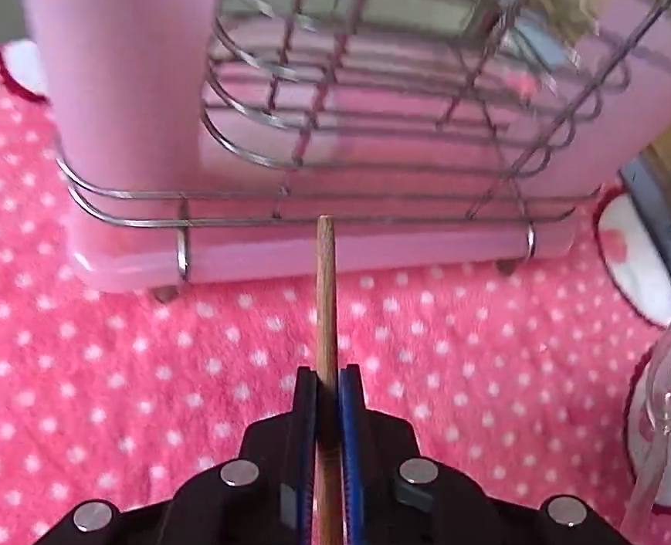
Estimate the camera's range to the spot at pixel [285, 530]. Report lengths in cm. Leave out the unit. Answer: 7.3
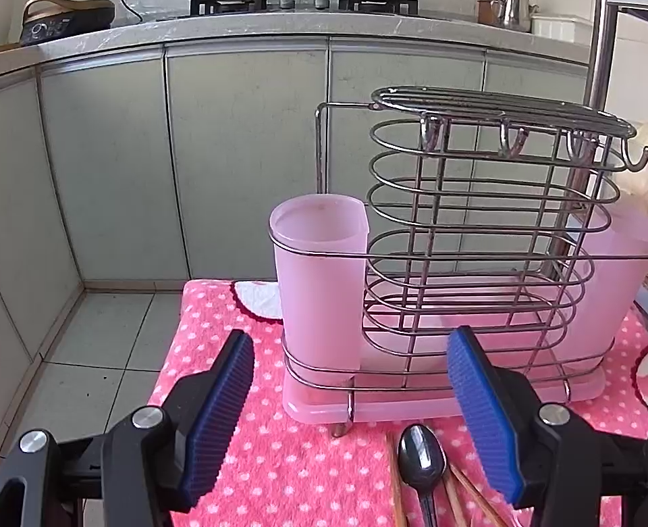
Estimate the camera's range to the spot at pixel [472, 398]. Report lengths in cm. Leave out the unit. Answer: 9.6
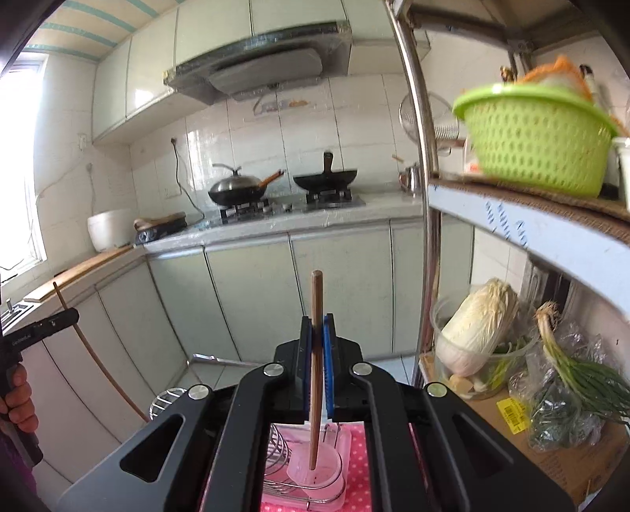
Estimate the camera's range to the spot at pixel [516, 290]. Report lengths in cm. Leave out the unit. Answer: 60.1
